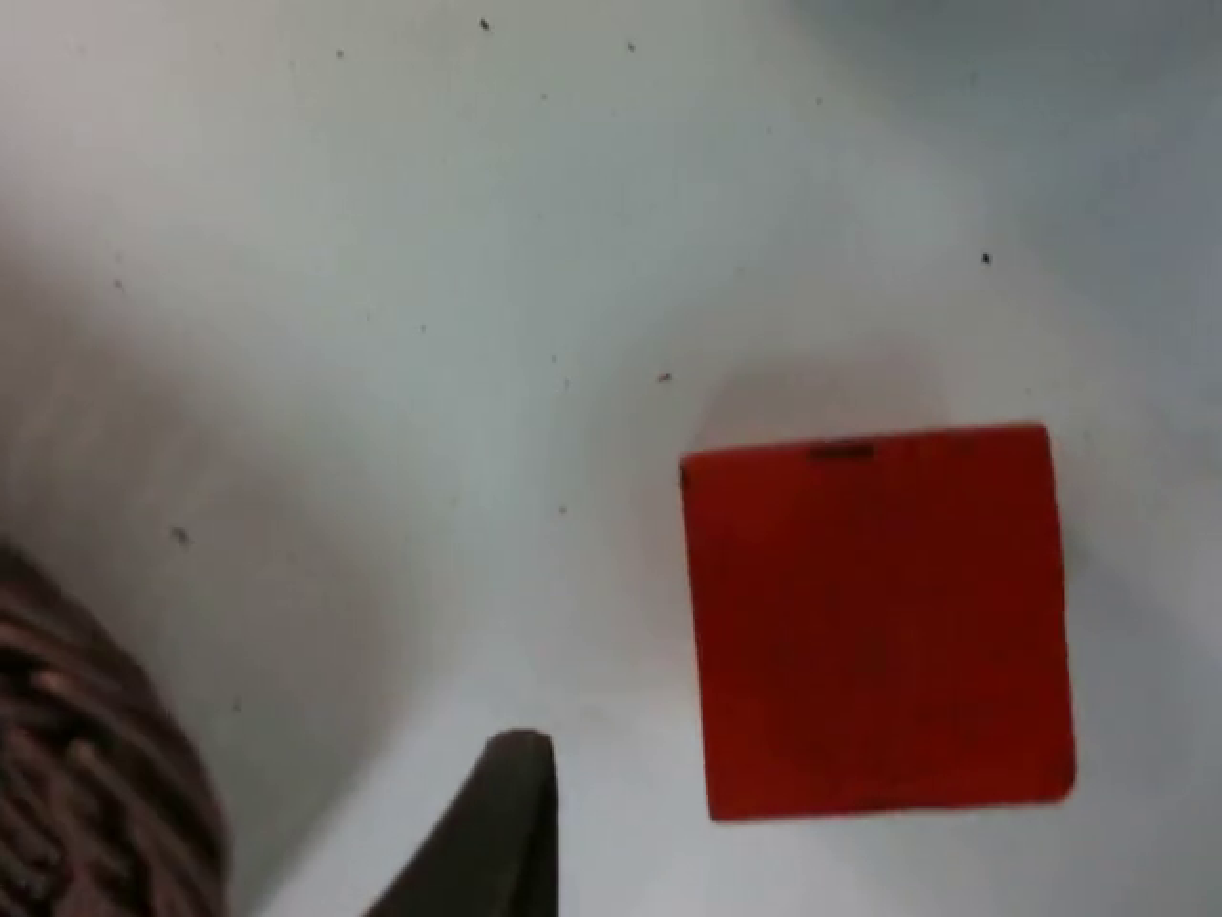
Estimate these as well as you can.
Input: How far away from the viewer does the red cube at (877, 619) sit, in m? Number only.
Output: 0.158
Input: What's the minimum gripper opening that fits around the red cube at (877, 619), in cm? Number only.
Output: 5.0
